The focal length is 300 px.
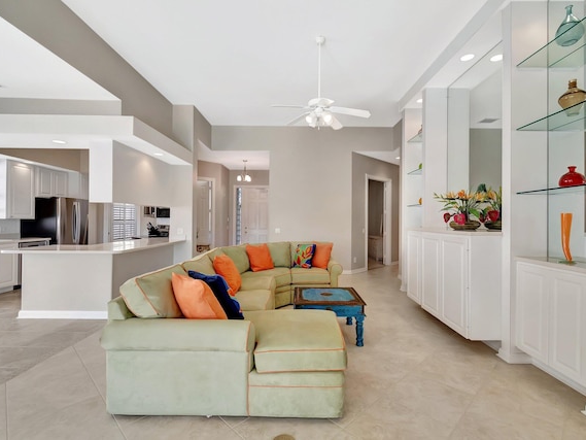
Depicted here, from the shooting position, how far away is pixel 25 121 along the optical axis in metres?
3.59

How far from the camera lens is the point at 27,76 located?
329 cm

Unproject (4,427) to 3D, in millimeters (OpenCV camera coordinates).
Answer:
(-1747, 1257, 1863)

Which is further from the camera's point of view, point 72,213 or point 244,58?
point 72,213

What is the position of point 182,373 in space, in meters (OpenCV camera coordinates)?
(-0.67, 0.94, 1.86)

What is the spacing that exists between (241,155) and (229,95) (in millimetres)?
2082

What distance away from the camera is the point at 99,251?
12.3ft

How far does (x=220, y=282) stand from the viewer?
7.42ft

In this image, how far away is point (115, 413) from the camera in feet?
6.29

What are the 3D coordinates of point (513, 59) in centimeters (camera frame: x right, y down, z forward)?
(197, -143, 263)

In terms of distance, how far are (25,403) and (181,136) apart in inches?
174

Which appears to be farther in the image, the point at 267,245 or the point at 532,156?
the point at 267,245

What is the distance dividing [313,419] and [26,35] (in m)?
3.66

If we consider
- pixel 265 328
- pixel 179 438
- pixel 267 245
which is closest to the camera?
pixel 179 438

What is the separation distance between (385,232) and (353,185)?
2.16m

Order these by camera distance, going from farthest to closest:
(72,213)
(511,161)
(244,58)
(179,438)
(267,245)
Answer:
(72,213)
(267,245)
(244,58)
(511,161)
(179,438)

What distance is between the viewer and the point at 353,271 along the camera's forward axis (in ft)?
22.0

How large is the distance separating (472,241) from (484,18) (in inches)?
85.3

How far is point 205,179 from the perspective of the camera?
7.94m

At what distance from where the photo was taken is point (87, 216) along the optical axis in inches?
255

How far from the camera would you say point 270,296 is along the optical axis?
3.36 metres

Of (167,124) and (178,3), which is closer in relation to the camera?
(178,3)

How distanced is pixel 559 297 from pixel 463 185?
2.12 meters
